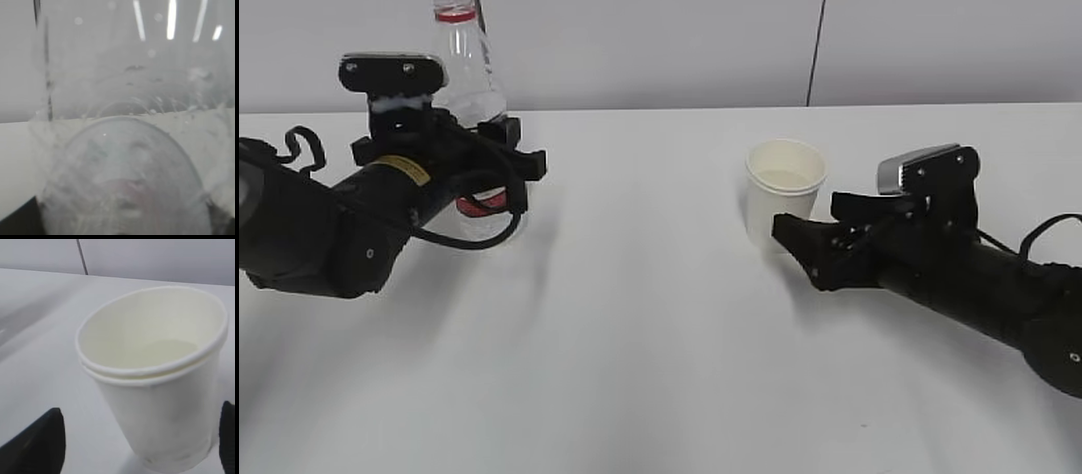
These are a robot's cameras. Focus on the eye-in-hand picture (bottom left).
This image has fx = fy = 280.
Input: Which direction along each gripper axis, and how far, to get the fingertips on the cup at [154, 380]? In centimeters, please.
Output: right by 0.6, up by 1.6, forward by 0.8
